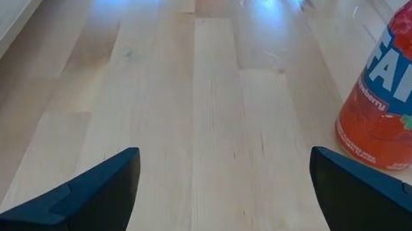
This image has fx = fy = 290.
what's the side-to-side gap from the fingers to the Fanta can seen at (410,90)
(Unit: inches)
4.4 to the right
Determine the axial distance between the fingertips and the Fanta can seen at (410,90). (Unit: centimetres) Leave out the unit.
5.8
